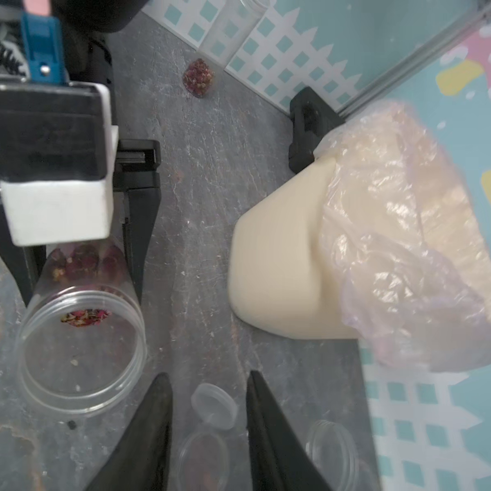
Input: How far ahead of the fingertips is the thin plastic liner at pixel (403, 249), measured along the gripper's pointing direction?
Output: ~120 mm
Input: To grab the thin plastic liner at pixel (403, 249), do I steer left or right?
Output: right
